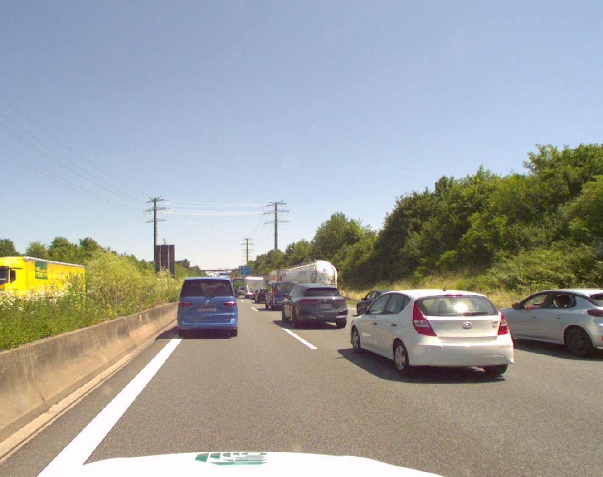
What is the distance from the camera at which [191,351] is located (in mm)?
10049

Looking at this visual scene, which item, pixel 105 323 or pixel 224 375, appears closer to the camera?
pixel 224 375

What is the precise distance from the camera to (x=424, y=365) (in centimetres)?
766

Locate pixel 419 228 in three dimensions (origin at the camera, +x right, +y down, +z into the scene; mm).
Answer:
(12859, -815, 53970)

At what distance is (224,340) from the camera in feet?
40.5

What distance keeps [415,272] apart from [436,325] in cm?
4237

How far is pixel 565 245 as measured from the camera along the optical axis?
30.3m

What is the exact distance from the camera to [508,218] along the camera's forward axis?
123 ft

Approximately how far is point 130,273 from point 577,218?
29.0m

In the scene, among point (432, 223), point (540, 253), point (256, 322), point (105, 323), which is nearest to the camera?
point (105, 323)

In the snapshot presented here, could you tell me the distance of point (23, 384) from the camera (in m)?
4.72

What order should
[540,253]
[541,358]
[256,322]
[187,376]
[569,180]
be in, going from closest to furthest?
1. [187,376]
2. [541,358]
3. [256,322]
4. [540,253]
5. [569,180]

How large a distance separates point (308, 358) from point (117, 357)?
13.6ft

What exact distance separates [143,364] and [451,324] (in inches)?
224

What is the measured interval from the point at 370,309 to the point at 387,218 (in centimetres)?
4785

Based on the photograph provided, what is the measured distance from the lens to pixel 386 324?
8525mm

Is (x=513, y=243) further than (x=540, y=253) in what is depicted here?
Yes

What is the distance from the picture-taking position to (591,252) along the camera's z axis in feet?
84.8

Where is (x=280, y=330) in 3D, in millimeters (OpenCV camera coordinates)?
(-829, 3228, 15384)

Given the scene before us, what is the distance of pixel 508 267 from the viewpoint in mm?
31913

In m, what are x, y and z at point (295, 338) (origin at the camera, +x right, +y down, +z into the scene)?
(-0.26, 2.96, 12.97)

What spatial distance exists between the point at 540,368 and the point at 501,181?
40.4 m

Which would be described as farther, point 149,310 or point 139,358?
point 149,310
